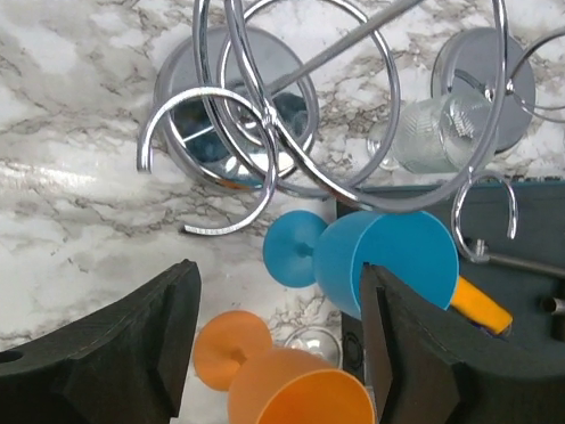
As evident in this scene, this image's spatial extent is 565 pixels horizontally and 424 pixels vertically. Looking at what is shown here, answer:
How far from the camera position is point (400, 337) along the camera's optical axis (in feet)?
0.30

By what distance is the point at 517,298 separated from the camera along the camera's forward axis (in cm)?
49.1

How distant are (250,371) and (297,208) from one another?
0.592 feet

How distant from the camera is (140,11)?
14.67 inches

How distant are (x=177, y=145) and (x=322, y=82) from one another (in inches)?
6.34

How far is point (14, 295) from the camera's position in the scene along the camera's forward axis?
34.4 centimetres

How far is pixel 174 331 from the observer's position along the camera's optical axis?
11.7cm

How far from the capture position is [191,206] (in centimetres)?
39.4

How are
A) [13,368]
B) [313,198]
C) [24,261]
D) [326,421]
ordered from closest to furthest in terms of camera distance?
[13,368], [326,421], [24,261], [313,198]

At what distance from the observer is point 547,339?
0.51m

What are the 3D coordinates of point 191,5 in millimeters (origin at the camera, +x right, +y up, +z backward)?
(-78, 178, -388)

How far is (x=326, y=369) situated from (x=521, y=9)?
51.9 centimetres

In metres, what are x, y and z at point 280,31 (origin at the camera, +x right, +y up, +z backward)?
(-0.001, 0.170, -0.421)

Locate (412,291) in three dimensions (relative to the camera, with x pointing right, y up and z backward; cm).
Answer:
(3.3, -2.0, -11.0)

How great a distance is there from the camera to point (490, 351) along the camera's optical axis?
0.239ft

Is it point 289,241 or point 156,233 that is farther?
point 289,241

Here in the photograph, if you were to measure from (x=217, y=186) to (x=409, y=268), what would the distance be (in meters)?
0.18

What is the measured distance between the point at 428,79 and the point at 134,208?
1.112ft

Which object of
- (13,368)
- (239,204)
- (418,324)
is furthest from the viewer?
(239,204)

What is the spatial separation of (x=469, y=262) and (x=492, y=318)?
6.4 centimetres

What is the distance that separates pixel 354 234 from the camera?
0.27 meters

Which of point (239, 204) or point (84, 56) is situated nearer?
point (84, 56)
